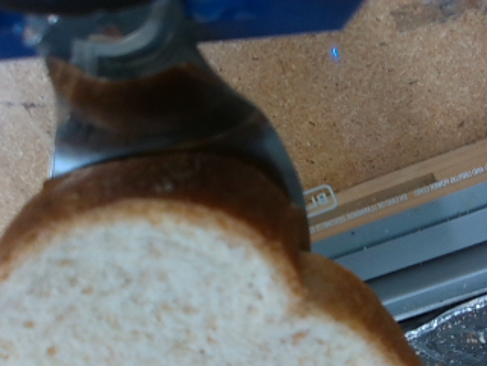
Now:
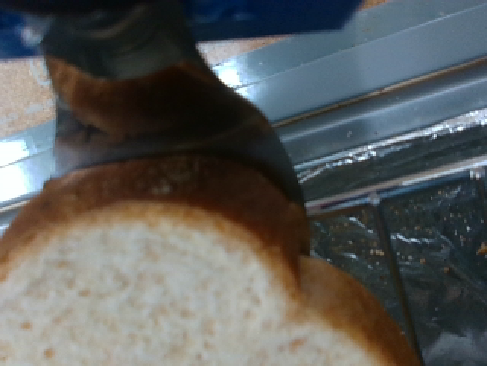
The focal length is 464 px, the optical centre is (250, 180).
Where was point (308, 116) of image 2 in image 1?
[427, 267]
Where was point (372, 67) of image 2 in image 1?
[472, 230]
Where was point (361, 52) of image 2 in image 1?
[464, 220]
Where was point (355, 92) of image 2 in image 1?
[461, 247]
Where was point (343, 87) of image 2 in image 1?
[451, 244]
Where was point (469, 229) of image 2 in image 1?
out of view
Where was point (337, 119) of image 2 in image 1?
[453, 273]
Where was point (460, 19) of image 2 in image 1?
out of view
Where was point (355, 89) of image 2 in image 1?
[460, 245]
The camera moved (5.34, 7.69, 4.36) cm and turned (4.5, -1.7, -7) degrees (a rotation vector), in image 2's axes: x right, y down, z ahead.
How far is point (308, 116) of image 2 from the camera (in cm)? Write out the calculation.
In image 1: (427, 267)
Lens distortion: small
Corrected for the turn = (427, 267) rotated by (-4.5, 1.7, 7) degrees = (432, 329)
Shift in y = 329 − 116 = 213 px
Pixels from centre = 329 − 180 = 149 px
Depth = (focal length × move down − pixels from centre × move ahead) ÷ shift = (464 × 7.69 − 149 × 4.36) ÷ 213 = (3568.16 − 649.64) ÷ 213 = 2918.52 ÷ 213 = 13.7 cm
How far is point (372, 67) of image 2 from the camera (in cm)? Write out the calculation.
In image 1: (472, 230)
Lens distortion: small
Corrected for the turn = (472, 230) rotated by (-4.5, 1.7, 7) degrees = (482, 297)
Shift in y = 297 − 67 = 230 px
Pixels from centre = 297 − 180 = 117 px
Depth = (focal length × move down − pixels from centre × move ahead) ÷ shift = (464 × 7.69 − 117 × 4.36) ÷ 230 = (3568.16 − 510.12) ÷ 230 = 3058.04 ÷ 230 = 13.3 cm
